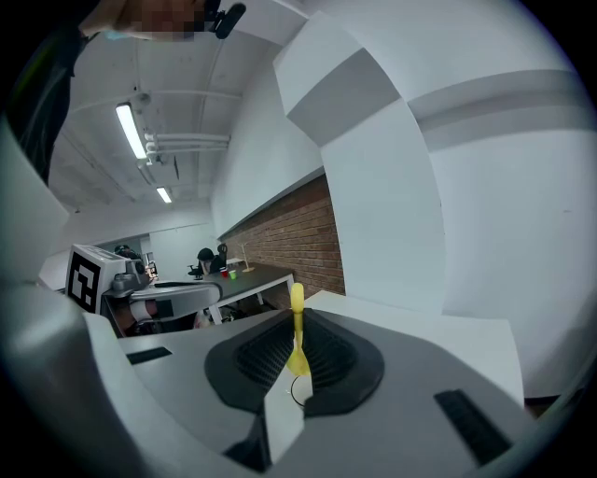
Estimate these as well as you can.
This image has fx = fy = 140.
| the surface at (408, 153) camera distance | 330mm |
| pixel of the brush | (297, 330) |
